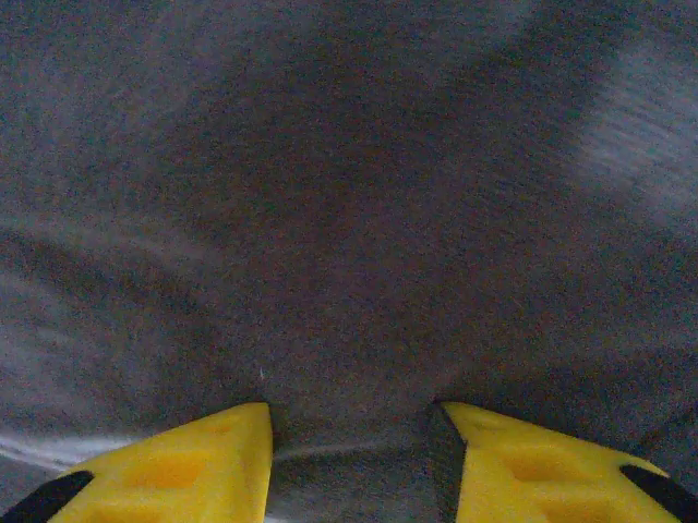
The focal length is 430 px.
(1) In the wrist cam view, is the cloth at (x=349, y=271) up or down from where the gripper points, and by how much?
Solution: The gripper's vertical error to the cloth at (x=349, y=271), expressed in its own frame, is 3.7 cm up.
